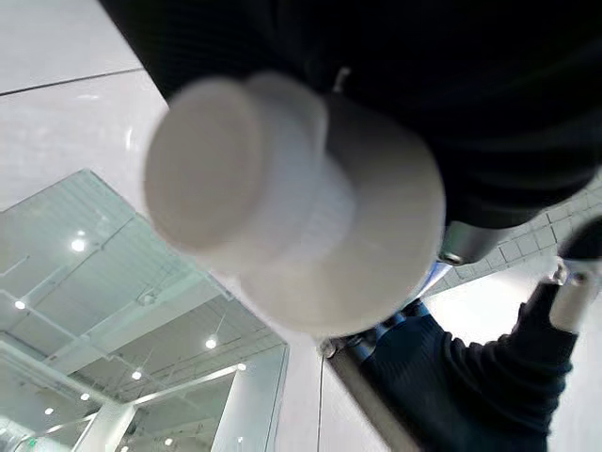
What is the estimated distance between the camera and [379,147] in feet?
0.24

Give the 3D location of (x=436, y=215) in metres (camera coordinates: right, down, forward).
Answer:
(0.034, -0.007, 0.077)

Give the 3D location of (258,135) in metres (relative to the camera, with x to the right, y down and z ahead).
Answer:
(-0.010, -0.022, 0.060)

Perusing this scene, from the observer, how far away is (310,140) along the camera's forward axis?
0.07 meters

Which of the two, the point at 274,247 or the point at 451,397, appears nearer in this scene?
the point at 274,247

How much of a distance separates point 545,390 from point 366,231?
0.442 ft

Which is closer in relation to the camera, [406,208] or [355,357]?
[406,208]

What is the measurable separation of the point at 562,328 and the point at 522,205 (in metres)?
0.11

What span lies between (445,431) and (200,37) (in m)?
0.18

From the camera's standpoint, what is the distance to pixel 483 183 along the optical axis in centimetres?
7.3

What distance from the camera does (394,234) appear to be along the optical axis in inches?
3.13

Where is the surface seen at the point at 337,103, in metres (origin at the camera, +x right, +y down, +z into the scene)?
(0.007, -0.033, 0.069)

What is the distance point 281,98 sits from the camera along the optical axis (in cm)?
6.3

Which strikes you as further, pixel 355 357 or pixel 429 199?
pixel 355 357

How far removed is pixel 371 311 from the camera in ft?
0.27

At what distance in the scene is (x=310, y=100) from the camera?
0.212 ft

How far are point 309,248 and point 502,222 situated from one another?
59 millimetres

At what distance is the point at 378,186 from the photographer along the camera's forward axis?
3.10 inches

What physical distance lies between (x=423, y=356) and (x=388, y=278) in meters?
0.11

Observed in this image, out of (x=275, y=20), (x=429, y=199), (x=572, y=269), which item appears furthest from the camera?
(x=572, y=269)

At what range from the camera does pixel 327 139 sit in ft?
0.24

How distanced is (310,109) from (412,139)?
0.085ft

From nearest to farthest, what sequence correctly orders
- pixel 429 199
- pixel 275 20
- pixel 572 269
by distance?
pixel 275 20
pixel 429 199
pixel 572 269
